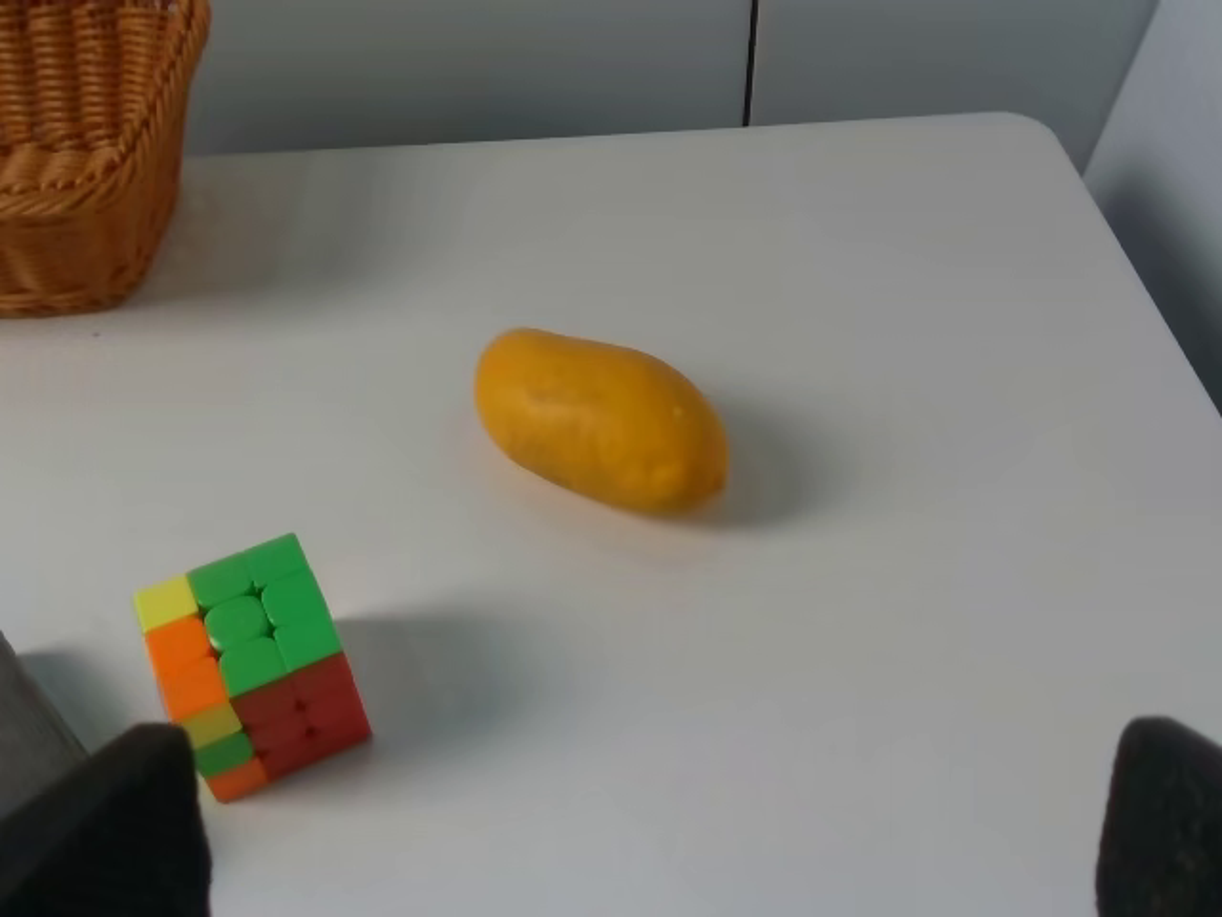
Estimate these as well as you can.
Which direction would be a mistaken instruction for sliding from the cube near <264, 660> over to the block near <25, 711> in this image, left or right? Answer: right
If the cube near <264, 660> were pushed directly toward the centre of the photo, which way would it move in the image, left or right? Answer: right
